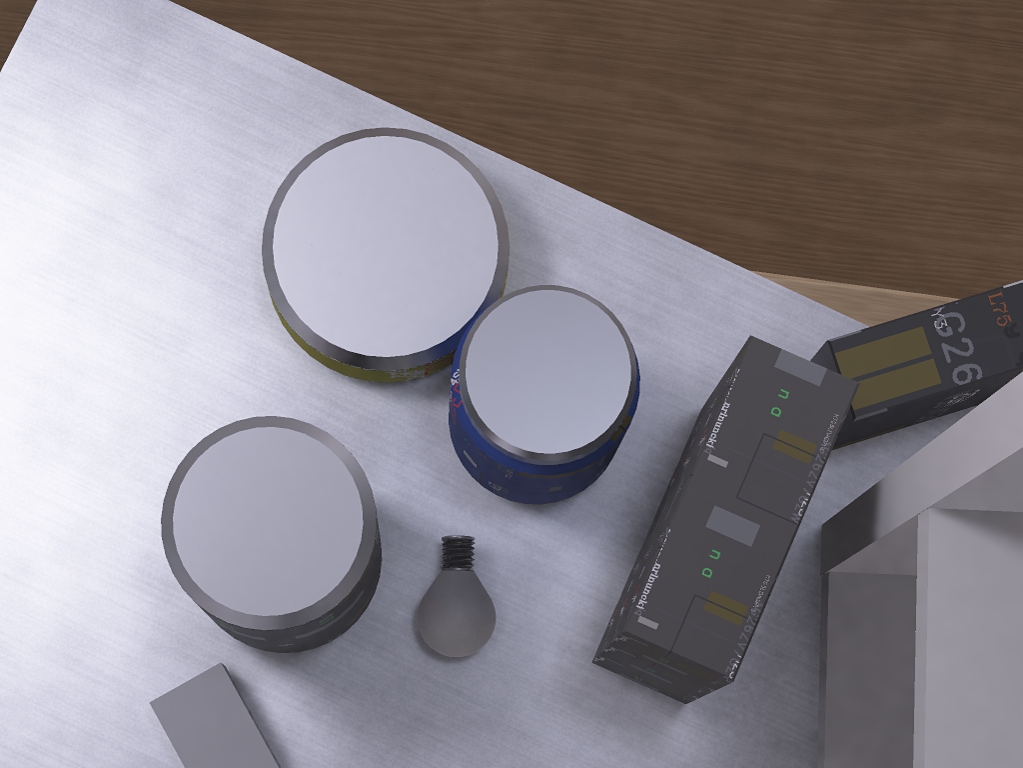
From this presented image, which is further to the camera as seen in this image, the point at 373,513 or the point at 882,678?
the point at 882,678

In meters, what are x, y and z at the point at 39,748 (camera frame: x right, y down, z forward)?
(-0.162, 0.125, 0.974)

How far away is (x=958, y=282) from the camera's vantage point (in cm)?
175.8

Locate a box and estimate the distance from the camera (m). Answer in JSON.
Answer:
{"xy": [726, 523], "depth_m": 0.839}

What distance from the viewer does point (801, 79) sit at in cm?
177.5

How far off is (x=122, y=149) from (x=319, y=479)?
19.5 cm

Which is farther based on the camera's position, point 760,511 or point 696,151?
point 696,151

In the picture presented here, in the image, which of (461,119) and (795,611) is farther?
(461,119)

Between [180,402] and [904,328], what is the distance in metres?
0.256

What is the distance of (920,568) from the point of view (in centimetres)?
79.1

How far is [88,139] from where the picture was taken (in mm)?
1008

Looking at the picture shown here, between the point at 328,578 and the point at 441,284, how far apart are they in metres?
0.143

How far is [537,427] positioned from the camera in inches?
34.95

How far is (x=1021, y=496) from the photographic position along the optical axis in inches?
29.43

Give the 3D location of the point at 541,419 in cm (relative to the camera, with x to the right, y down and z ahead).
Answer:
(1.0, 1.1, 88.8)

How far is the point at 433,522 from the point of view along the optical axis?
3.250ft

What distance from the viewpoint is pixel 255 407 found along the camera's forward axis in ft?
3.264

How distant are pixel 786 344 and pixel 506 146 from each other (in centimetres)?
77.6
